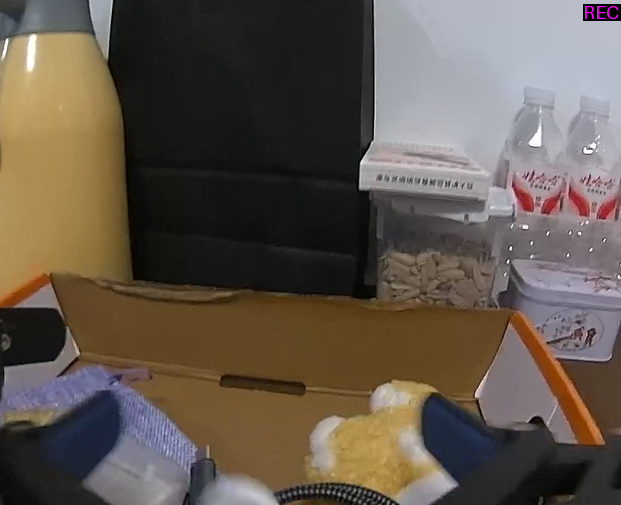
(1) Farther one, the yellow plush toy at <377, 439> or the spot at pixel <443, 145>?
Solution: The spot at pixel <443, 145>.
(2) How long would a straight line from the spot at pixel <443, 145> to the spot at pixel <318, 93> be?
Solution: 17.0 cm.
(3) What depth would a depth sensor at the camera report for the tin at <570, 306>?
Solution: 36.9 cm.
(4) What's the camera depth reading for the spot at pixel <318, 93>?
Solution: 38.8 cm.
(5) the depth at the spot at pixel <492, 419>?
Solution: 27.9 cm.
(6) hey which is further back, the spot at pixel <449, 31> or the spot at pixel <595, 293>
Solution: The spot at pixel <449, 31>.
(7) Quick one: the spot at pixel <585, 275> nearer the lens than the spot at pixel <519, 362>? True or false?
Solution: False.
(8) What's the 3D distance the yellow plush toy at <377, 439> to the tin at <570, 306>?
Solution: 25.9 cm.
